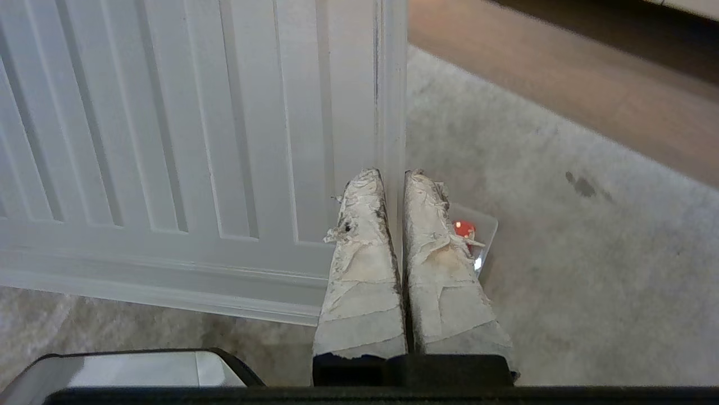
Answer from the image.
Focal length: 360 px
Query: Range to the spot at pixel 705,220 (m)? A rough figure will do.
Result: 0.72 meters
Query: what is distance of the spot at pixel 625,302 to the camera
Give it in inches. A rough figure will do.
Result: 26 inches
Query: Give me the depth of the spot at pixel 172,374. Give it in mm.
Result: 419 millimeters
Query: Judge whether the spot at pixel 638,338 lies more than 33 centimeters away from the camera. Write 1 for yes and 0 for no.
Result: 1
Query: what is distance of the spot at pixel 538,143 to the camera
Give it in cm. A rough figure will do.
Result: 83 centimeters
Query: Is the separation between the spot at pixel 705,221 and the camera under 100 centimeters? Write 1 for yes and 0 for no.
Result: 1
